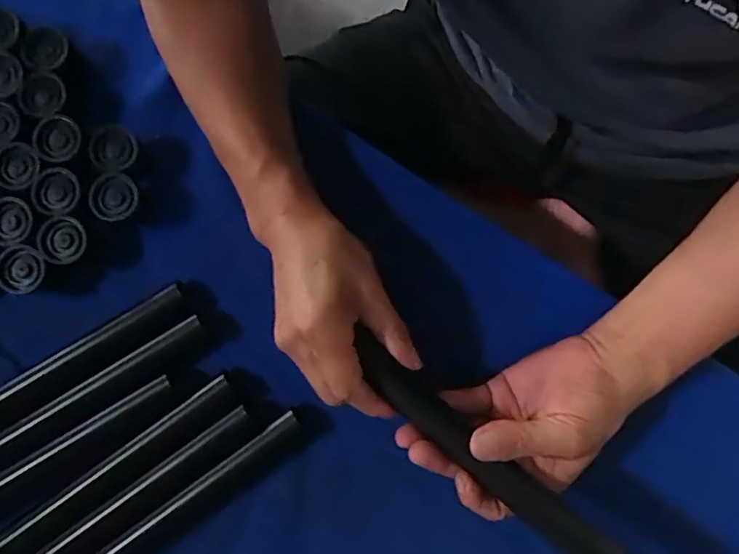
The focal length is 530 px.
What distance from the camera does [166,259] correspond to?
399mm

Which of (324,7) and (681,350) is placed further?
(324,7)

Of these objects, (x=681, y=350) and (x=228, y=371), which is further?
(x=228, y=371)

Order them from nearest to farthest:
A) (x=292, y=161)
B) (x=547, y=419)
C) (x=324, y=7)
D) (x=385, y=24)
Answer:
(x=547, y=419)
(x=292, y=161)
(x=385, y=24)
(x=324, y=7)

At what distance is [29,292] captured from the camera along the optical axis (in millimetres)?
367

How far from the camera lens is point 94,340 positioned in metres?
0.383

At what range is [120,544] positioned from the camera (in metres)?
0.375

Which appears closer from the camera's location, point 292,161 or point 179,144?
point 292,161

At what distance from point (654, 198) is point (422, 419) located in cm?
30.9

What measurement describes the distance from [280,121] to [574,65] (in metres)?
0.206

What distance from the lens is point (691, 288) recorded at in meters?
0.341

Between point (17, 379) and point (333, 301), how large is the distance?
0.246 meters

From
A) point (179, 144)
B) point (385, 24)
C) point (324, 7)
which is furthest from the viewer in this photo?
point (324, 7)

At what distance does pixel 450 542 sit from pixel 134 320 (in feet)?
0.918

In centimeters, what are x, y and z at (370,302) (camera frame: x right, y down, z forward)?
(0.1, 1.6, 33.9)

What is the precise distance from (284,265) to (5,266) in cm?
20.2

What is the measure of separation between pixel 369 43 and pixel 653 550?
0.502m

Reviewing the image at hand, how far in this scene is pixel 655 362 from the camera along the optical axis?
0.341m

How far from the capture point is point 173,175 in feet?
1.363

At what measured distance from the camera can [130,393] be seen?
0.382 m

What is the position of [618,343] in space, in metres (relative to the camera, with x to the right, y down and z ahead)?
(0.164, 0.044, 0.353)

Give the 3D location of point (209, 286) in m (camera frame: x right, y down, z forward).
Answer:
(-0.121, 0.007, 0.404)

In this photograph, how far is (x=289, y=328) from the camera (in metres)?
0.329
